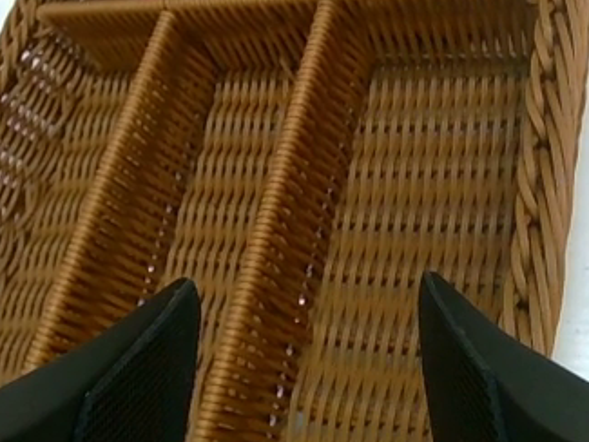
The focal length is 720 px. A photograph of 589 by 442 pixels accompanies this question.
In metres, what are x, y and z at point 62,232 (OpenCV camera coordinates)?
(-0.120, 0.006, 0.377)

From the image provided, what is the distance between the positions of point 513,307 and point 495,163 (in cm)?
9.1

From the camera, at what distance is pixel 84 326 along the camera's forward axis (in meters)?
0.30

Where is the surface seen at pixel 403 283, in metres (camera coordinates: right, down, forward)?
(0.044, 0.025, 0.285)

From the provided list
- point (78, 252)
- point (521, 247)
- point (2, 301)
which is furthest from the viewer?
point (2, 301)

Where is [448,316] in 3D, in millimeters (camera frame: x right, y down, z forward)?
(25, 16, 117)

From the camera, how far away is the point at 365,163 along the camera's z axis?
0.31 metres

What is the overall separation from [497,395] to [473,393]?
1.2 cm

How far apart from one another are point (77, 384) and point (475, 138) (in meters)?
0.24

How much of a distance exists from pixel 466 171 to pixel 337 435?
0.12 m

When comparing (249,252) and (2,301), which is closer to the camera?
(249,252)

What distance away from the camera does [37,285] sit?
369 mm

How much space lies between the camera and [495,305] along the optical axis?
0.875 feet

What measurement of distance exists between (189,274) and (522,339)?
0.17 meters

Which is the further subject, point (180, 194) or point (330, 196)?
point (180, 194)

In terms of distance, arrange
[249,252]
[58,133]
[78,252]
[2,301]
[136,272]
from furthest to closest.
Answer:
[58,133] → [2,301] → [136,272] → [78,252] → [249,252]

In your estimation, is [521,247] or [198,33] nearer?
[521,247]

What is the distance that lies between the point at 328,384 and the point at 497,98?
13.9cm

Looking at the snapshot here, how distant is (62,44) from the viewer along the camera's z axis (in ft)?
1.29

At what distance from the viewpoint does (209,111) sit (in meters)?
0.37

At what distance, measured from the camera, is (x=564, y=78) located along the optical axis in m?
0.23

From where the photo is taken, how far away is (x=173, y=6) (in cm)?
33.0

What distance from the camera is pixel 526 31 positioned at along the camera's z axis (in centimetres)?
28.4
